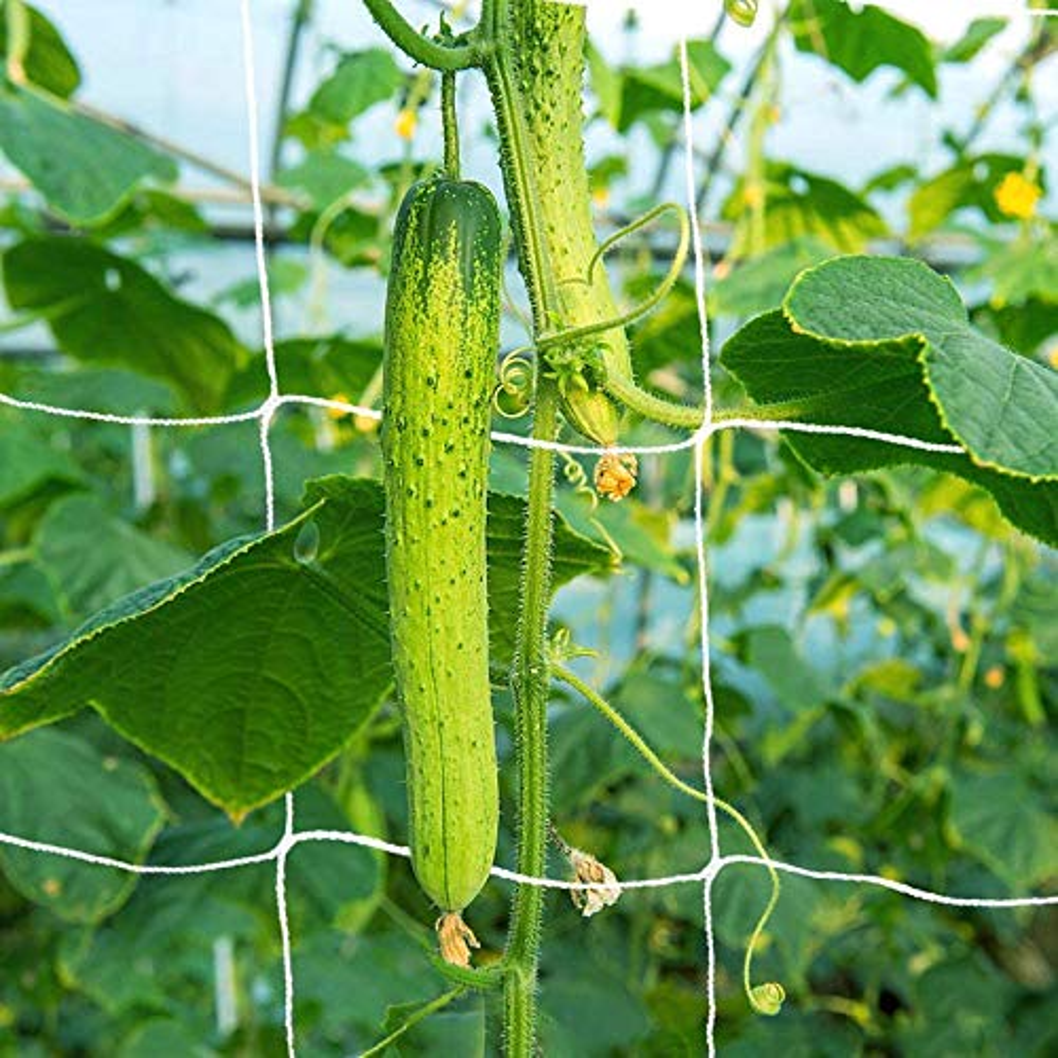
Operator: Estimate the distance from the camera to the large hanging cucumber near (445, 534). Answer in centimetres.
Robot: About 82.6 centimeters.
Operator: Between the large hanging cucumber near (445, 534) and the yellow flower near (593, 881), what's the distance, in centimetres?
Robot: About 14.4 centimeters.
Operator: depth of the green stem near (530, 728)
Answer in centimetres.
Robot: About 85.8 centimeters.
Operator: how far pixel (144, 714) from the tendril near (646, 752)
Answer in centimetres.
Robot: About 25.0 centimeters.
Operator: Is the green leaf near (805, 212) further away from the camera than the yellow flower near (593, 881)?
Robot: Yes.
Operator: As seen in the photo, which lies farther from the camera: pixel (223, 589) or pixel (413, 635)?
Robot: Pixel (223, 589).
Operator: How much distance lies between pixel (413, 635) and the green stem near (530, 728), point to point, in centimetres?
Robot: About 6.2 centimeters.
